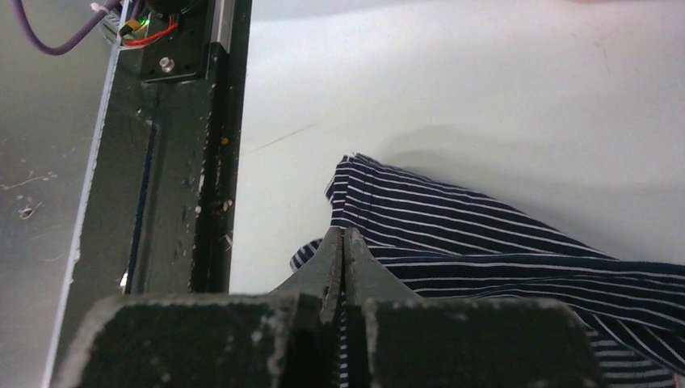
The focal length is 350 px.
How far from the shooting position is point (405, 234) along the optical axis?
0.257 meters

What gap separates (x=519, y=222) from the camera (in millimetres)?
244

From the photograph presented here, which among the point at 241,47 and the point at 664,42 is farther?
the point at 241,47

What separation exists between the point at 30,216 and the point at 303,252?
0.933 ft

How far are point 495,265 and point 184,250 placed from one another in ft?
0.814

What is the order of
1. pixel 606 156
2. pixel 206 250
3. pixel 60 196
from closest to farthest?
pixel 606 156 < pixel 206 250 < pixel 60 196

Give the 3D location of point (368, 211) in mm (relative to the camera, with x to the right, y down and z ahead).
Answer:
(18, 12, 267)

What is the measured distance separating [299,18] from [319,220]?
206 mm

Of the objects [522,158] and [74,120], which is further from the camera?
[74,120]

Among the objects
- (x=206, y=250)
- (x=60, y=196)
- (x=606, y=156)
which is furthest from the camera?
(x=60, y=196)

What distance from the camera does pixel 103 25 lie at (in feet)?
1.281

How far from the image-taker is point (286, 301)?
0.035 meters

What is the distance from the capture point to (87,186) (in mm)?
333

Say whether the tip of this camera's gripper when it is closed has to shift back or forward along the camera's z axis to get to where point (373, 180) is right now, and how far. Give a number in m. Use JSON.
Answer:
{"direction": "forward", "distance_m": 0.125}

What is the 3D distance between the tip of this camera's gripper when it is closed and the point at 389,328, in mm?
114

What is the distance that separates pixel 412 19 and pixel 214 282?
0.293 m

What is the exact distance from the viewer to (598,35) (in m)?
0.280

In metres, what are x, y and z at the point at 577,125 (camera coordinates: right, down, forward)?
(0.178, -0.054, 0.264)

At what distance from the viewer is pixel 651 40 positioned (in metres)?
0.270

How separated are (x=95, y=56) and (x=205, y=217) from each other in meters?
0.242

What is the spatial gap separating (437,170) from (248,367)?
0.262m

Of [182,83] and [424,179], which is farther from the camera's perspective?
[182,83]

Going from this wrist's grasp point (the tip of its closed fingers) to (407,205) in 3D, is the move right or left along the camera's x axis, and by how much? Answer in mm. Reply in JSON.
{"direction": "right", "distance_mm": 48}

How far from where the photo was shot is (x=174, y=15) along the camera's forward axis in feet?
1.174

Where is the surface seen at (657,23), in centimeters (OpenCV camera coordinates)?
(24.7, -13.7, 27.3)

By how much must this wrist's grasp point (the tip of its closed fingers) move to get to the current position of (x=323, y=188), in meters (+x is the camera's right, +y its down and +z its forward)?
(-0.018, -0.023, 0.142)

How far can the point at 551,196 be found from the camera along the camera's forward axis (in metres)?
0.255
